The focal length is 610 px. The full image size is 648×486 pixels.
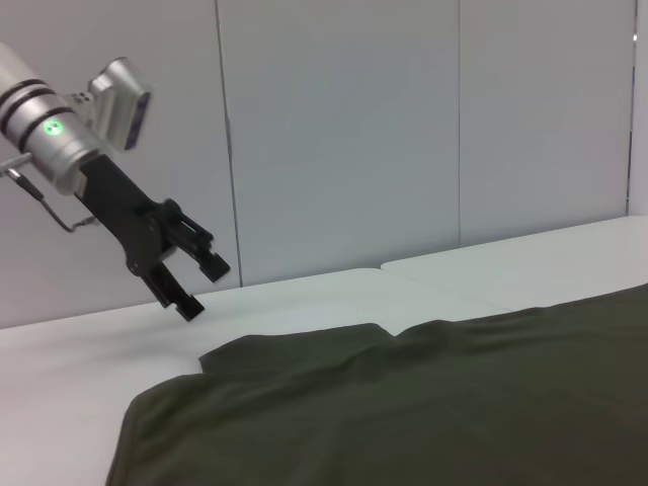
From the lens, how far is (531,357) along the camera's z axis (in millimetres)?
531

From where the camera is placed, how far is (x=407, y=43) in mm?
909

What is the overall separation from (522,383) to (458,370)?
0.171 feet

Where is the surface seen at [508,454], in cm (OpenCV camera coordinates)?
(10.8, 12.7, 37.4)

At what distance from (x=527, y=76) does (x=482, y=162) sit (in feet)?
0.534

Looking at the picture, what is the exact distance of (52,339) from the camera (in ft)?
2.174

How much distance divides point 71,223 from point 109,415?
0.336 metres

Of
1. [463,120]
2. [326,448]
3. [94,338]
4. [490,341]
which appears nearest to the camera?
[326,448]

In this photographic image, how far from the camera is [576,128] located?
1105 millimetres

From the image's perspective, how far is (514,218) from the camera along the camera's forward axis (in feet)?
3.550

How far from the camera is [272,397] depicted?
471mm

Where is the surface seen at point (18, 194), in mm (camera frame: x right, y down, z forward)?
(-354, -57, 704)

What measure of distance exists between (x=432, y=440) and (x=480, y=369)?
5.09 inches

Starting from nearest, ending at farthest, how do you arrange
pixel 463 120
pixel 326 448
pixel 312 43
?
pixel 326 448 → pixel 312 43 → pixel 463 120

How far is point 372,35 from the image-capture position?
879mm

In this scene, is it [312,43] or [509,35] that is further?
[509,35]

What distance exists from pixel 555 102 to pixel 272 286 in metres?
0.605

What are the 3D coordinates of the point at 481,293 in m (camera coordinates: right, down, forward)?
(0.184, 0.059, 0.749)

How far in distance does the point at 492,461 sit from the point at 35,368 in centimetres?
43.1

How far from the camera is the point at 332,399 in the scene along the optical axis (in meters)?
0.461

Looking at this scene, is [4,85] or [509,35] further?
[509,35]

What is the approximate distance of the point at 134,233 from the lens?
1.832 ft

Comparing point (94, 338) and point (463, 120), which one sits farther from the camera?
point (463, 120)
